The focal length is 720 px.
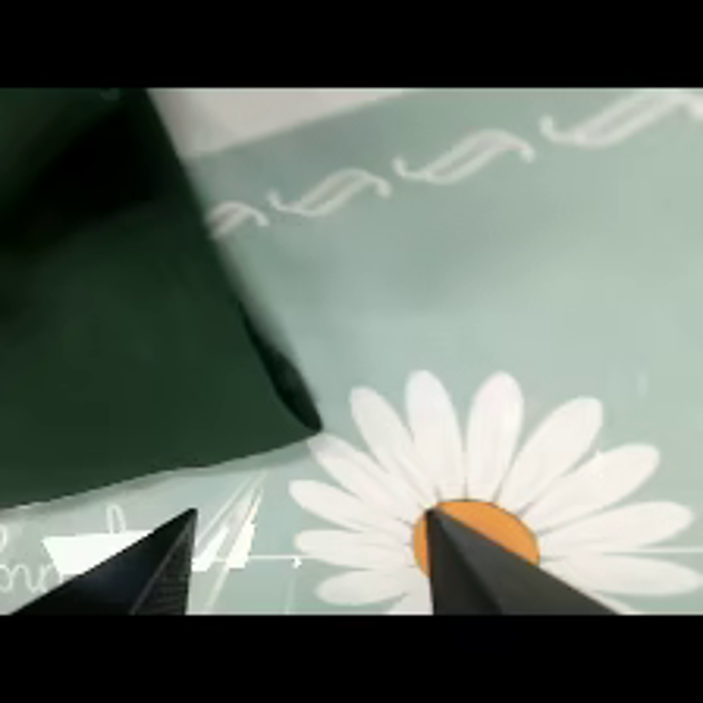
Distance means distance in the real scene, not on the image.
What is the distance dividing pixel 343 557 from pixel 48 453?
11.9 centimetres

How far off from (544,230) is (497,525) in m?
0.09

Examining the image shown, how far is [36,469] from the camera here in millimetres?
281

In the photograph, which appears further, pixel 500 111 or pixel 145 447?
pixel 145 447

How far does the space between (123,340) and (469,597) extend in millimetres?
138

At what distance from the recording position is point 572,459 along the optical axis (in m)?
0.20

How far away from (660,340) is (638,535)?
2.31 inches

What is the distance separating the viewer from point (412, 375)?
206 mm

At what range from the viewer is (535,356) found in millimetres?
191

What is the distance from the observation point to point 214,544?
0.27m

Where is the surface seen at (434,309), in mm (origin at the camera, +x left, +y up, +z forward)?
(-35, 22, 196)

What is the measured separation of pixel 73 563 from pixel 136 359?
11.1cm

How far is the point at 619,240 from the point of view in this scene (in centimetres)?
17.3

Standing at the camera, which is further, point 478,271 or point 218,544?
point 218,544

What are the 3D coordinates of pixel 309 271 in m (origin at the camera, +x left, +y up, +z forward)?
(-0.001, 0.034, 0.204)

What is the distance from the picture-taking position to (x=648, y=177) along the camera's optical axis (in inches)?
6.50

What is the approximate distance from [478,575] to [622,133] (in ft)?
0.34

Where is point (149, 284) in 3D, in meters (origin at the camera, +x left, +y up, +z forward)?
(0.049, 0.033, 0.224)

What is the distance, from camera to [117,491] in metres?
0.27

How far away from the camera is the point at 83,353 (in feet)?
0.81

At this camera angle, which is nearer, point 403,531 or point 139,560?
point 139,560
